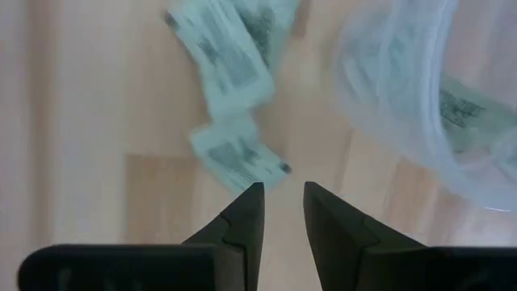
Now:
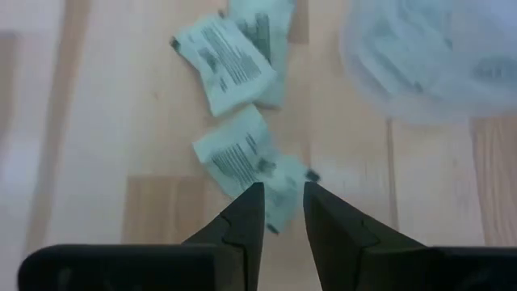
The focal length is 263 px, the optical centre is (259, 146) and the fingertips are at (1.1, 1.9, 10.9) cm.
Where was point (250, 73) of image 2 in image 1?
[248, 78]
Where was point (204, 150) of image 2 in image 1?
[200, 143]
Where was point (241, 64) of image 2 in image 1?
[240, 65]
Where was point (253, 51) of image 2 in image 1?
[253, 52]
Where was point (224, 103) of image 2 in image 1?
[220, 104]
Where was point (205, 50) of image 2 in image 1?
[205, 40]
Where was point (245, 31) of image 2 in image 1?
[247, 22]
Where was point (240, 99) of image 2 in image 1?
[236, 104]
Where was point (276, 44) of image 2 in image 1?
[276, 41]
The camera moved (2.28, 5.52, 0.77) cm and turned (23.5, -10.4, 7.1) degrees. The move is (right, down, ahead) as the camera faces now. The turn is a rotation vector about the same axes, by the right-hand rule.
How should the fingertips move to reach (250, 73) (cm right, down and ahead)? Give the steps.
In image 1: (248, 78)
Lens distortion: small
Corrected for the turn = (248, 78) rotated by (-23.5, 10.4, -7.1) degrees = (295, 186)
Disparity in y = 186 − 73 = 113 px
Pixels from centre = 186 − 146 = 40 px
Depth = (focal length × move down − pixels from centre × move ahead) / disparity = (263 × 5.52 − 40 × 0.77) / 113 = (1451.76 − 30.8) / 113 = 1420.96 / 113 = 12.6 cm
Right of the camera = (x − centre x) × depth / focal length = (250 − 259) × 12.6 / 263 = -0.4 cm
Down from the camera = (y − centre y) × depth / focal length = (73 − 146) × 12.6 / 263 = -3.5 cm
Offset = (right, down, depth) − fingertips = (-0.4, -3.5, 12.6) − (1.1, 1.9, 10.9) = (-1.5, -5.4, 1.7) cm
Between the fingers? no
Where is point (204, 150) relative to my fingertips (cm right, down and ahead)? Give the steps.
In image 1: (200, 143)
Lens distortion: small
Corrected for the turn = (200, 143) rotated by (-23.5, 10.4, -7.1) degrees = (253, 261)
Disparity in y = 261 − 150 = 111 px
Pixels from centre = 261 − 146 = 115 px
Depth = (focal length × move down − pixels from centre × move ahead) / disparity = (263 × 5.52 − 115 × 0.77) / 111 = (1451.76 − 88.55) / 111 = 1363.21 / 111 = 12.3 cm
Right of the camera = (x − centre x) × depth / focal length = (204 − 259) × 12.3 / 263 = -2.6 cm
Down from the camera = (y − centre y) × depth / focal length = (150 − 146) × 12.3 / 263 = 0.2 cm
Offset = (right, down, depth) − fingertips = (-2.6, 0.2, 12.3) − (1.1, 1.9, 10.9) = (-3.7, -1.7, 1.4) cm
Between the fingers? no
